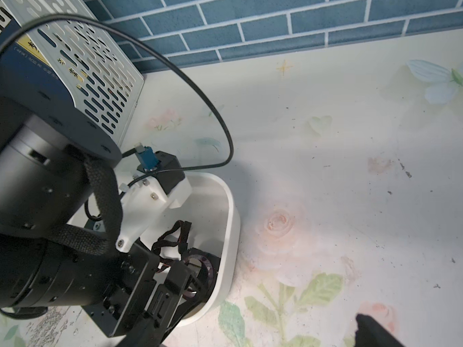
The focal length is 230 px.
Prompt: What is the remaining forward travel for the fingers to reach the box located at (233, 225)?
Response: Close to 16.6 centimeters.

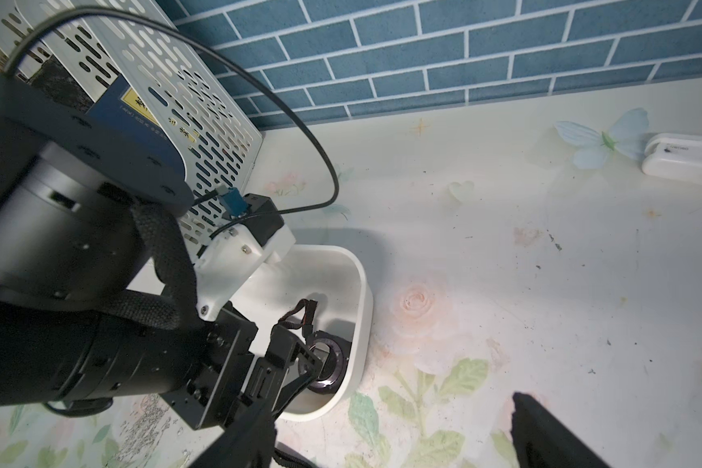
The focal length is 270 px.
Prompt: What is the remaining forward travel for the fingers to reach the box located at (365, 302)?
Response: Close to 17.2 centimeters.

